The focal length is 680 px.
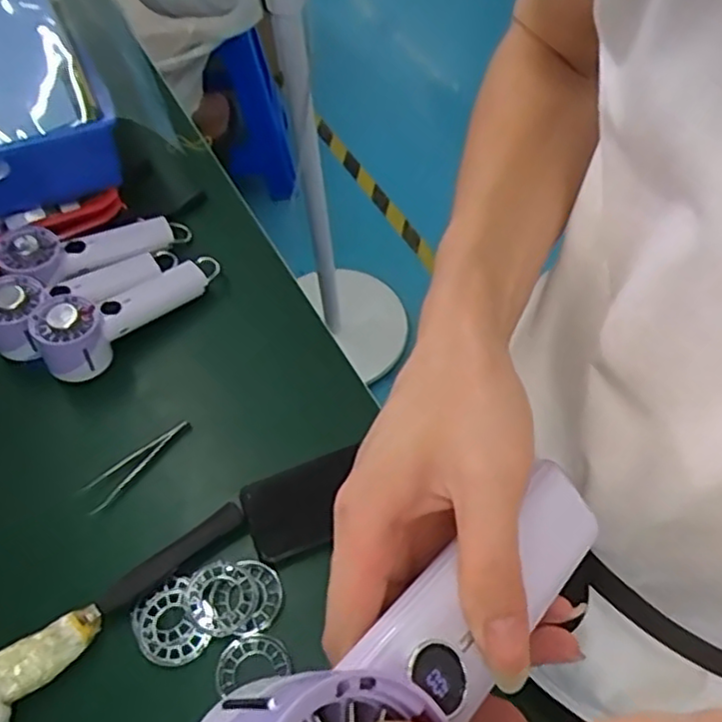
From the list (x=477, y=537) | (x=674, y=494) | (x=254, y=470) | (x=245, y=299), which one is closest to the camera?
(x=477, y=537)

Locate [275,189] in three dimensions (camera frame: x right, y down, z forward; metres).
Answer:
(-0.235, -0.470, 1.881)

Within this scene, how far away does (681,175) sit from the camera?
0.707 ft

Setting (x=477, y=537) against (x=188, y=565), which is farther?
(x=188, y=565)

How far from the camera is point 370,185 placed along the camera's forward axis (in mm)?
1945

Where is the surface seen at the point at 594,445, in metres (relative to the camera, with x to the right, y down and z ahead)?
(0.103, 0.037, 0.294)

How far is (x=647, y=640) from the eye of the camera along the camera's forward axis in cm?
33.8

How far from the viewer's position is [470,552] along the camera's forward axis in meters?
0.213

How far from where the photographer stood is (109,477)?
0.625 m

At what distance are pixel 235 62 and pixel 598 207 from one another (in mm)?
1762

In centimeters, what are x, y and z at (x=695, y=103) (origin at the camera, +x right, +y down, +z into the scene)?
(9.8, -7.5, 19.8)

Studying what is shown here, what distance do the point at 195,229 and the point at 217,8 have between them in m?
0.352

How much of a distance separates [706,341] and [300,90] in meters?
0.900

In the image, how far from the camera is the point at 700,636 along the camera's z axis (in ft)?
1.019

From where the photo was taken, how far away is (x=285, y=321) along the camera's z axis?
67.1 centimetres

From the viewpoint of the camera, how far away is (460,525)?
0.218 m

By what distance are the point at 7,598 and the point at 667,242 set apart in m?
0.559

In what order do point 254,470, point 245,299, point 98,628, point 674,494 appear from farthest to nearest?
point 245,299 > point 254,470 > point 98,628 > point 674,494

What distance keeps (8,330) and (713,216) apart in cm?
65.3

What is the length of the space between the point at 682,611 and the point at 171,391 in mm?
506

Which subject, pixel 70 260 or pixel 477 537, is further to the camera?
pixel 70 260

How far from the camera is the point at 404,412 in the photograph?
24.2 cm

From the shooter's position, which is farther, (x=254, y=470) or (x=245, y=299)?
(x=245, y=299)
